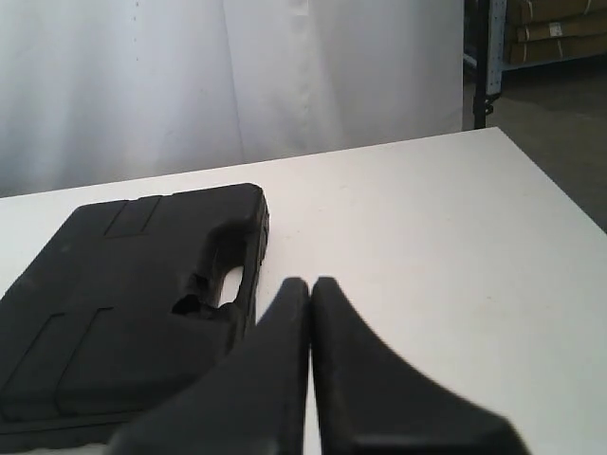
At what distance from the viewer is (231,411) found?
60 mm

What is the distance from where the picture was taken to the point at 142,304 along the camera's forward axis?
366 mm

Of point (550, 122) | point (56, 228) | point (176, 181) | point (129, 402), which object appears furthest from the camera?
point (550, 122)

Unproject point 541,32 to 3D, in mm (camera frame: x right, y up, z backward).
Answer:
(1304, 960, -2579)

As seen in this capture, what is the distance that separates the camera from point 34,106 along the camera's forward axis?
803 mm

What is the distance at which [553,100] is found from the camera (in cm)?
239.0

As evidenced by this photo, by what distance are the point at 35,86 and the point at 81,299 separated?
0.56 meters

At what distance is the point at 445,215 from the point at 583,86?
2491 mm

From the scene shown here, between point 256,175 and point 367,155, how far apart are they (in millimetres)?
164

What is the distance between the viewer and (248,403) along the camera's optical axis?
0.06 metres

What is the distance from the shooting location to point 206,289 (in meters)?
0.40

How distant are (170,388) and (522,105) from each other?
250.2cm

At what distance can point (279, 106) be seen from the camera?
2.637 feet

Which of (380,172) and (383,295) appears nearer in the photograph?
(383,295)

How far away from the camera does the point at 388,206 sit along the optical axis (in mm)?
553

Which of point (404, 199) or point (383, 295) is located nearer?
point (383, 295)

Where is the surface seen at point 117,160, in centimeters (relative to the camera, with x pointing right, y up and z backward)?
(-33.5, 8.6, -85.2)

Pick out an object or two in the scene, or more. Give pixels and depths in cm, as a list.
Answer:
- case (132,295): 37.9 cm
